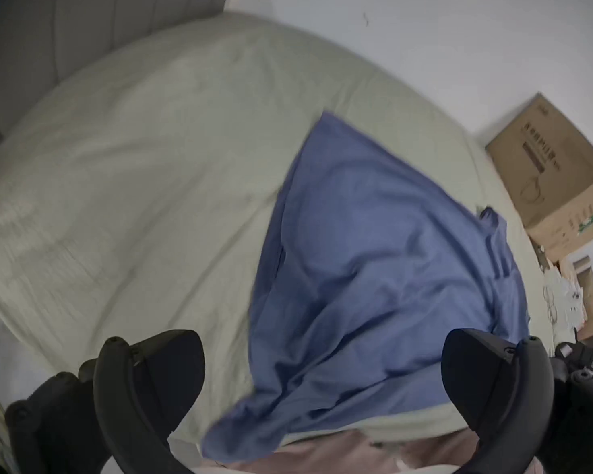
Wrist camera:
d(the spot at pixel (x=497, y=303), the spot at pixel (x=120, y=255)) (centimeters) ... 53.2
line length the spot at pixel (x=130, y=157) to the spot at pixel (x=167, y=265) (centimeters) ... 12.9
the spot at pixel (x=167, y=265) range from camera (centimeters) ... 17.2
